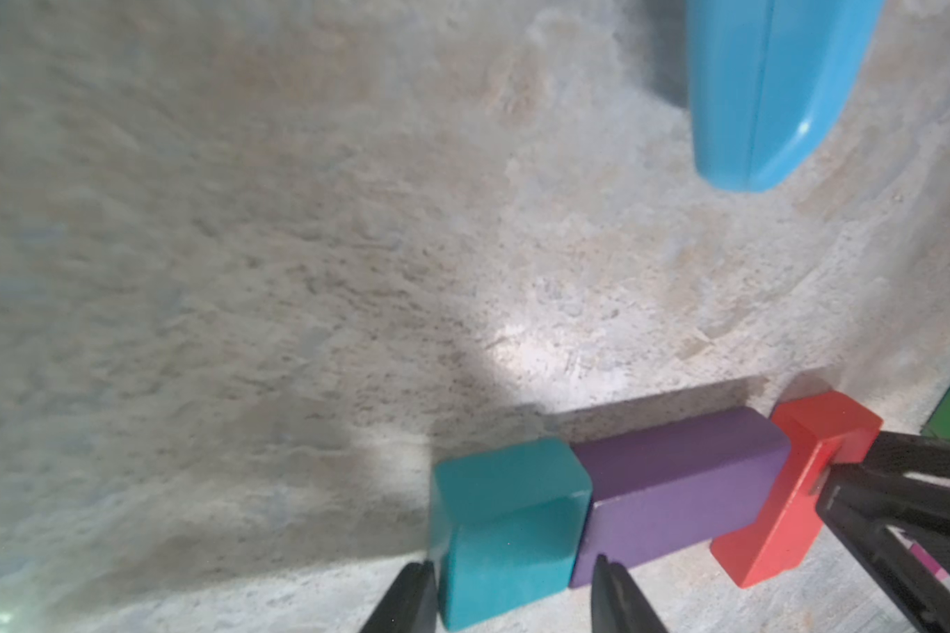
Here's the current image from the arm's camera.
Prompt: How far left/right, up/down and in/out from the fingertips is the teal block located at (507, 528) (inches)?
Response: 0.1 inches left, 0.6 inches up, 0.1 inches back

